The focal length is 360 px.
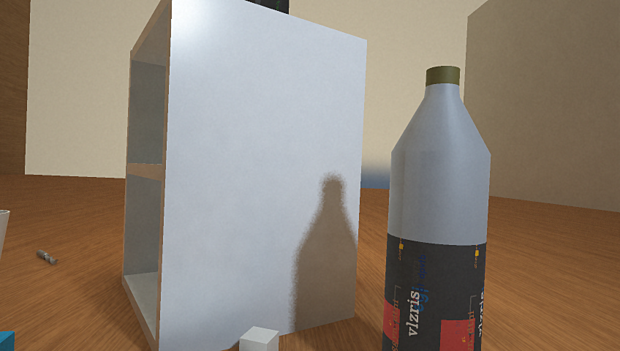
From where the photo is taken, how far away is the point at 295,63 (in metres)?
0.454

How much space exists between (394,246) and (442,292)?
5.5 centimetres

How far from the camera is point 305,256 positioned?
1.555 ft

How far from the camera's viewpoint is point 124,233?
61.4cm

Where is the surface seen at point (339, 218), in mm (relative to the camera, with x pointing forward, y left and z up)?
(504, -42, -60)

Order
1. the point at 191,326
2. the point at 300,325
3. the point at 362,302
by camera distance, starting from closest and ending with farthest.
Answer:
the point at 191,326 < the point at 300,325 < the point at 362,302

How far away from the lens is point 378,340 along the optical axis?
45.5 centimetres

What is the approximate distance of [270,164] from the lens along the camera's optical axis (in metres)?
0.439

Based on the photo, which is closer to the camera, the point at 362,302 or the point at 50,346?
the point at 50,346

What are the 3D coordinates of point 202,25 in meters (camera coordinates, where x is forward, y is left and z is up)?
(0.387, 0.116, 0.161)

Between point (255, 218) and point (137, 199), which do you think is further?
point (137, 199)

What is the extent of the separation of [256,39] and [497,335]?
496 mm

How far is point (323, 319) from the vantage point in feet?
1.621

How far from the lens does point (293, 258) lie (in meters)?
0.463

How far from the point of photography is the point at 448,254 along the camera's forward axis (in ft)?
0.974

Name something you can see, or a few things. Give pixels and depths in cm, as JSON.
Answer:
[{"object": "bottle", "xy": [437, 225], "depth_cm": 29.8}]

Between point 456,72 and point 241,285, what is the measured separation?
12.78 inches

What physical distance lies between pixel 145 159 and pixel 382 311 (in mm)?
469
